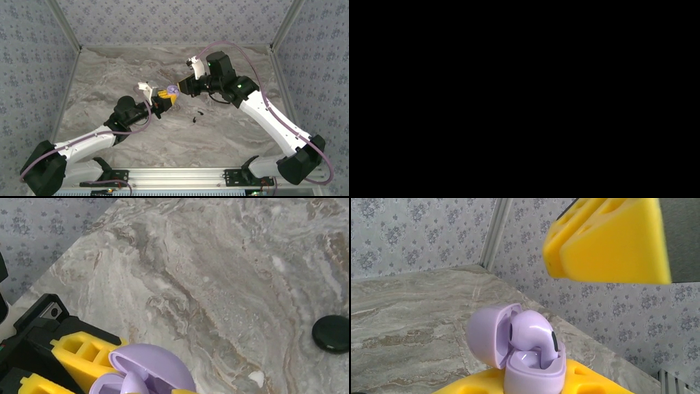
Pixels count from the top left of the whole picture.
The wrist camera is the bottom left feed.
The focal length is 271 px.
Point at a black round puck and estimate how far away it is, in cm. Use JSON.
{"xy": [336, 334], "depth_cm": 32.2}
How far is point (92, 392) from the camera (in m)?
0.129
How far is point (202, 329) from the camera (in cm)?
42.0
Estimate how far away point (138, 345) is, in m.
0.129
